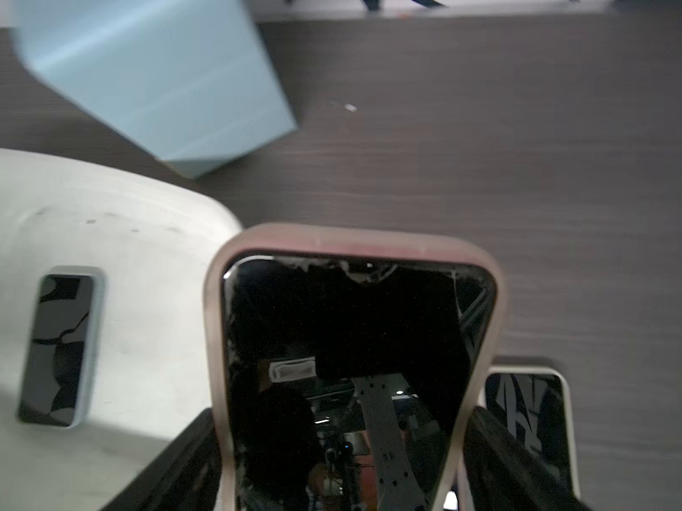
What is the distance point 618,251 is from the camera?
10.16 inches

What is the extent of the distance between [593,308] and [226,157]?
0.387 metres

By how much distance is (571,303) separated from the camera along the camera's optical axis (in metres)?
0.258

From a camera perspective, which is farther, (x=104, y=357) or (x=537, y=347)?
(x=104, y=357)

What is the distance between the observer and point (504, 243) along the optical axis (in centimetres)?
27.5

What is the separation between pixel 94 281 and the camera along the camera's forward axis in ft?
1.094

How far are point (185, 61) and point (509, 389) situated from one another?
357mm

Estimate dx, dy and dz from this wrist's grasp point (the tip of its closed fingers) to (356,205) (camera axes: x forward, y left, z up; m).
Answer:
(0.208, -0.012, 0.101)

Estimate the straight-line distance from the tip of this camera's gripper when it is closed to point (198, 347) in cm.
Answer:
26.4

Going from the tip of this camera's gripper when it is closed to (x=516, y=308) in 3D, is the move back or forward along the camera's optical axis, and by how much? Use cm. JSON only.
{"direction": "forward", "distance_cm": 17.0}

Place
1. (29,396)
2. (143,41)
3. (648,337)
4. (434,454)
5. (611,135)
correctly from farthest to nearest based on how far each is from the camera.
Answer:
(29,396) > (611,135) > (648,337) > (143,41) > (434,454)

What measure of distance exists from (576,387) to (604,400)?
0.079 ft

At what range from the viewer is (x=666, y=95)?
0.273 m

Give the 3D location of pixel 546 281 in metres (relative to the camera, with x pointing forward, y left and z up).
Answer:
(0.264, -0.196, -0.023)

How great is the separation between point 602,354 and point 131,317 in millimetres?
474

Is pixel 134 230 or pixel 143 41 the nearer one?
pixel 143 41

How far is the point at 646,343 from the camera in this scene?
0.800 feet

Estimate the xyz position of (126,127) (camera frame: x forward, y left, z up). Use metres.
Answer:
(0.227, 0.163, 0.092)

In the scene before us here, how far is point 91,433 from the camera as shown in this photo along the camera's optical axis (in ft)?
1.035

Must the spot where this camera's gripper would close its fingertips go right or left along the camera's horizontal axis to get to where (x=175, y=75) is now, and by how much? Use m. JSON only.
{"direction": "left", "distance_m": 0.121}

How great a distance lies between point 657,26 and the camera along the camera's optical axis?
0.934 ft

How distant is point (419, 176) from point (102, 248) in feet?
1.197

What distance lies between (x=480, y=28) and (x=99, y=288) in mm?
504

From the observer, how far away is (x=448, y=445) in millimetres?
82

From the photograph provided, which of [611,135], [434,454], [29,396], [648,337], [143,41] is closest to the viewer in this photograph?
[434,454]

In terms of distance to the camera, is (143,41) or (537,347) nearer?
(143,41)

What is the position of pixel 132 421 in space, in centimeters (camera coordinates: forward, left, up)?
(31.0, 21.8, -16.3)
